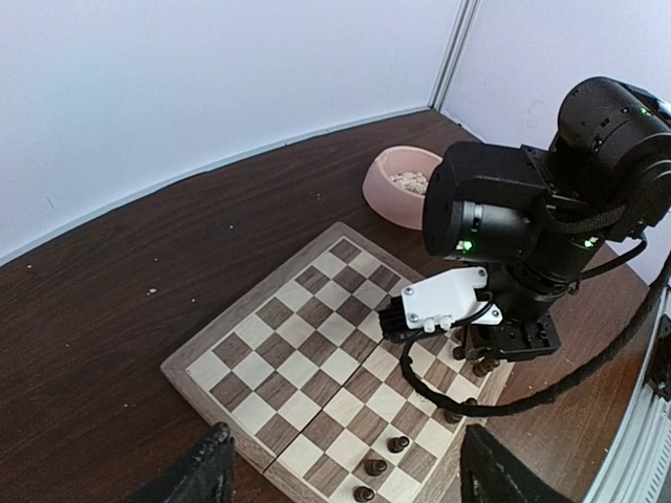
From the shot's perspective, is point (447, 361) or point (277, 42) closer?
point (447, 361)

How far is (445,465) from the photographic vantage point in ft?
0.951

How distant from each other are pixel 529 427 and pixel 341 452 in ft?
0.759

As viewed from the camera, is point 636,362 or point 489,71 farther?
point 489,71

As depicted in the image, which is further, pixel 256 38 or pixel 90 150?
pixel 256 38

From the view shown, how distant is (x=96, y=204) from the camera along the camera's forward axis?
0.450 metres

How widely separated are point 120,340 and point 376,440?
29.4cm

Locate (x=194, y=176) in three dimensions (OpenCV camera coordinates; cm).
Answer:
(-24.1, -13.6, 51.8)

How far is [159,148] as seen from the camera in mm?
474

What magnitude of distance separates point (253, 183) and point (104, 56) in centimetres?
29.6

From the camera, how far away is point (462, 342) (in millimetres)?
327

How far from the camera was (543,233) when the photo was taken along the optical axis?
0.197 m

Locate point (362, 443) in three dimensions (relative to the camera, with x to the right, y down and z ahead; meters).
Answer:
(0.015, 0.166, 0.294)

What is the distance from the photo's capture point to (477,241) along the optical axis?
188 mm

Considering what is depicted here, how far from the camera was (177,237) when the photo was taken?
43.7 centimetres

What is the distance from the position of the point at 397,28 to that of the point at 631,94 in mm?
597

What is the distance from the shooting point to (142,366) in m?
0.322
